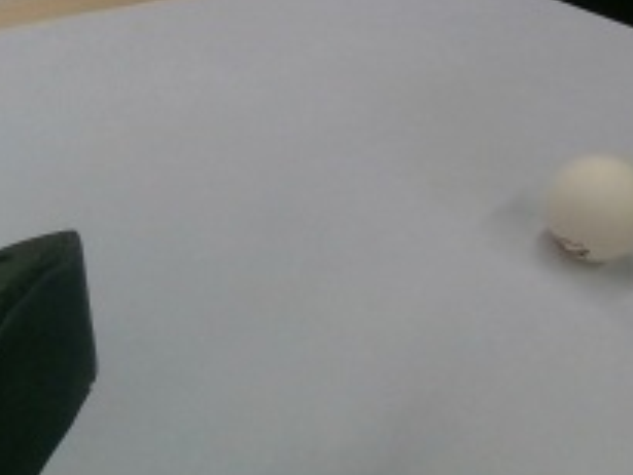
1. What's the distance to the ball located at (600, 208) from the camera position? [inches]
Maybe 9.0 inches.
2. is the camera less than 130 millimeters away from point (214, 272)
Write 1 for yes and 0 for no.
0
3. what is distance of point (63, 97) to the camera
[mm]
About 313 millimeters from the camera.
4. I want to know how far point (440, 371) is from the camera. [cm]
Its depth is about 20.6 centimeters.
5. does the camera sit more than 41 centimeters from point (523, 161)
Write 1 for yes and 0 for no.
0
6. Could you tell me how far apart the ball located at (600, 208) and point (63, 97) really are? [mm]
Straight line: 239 millimeters.
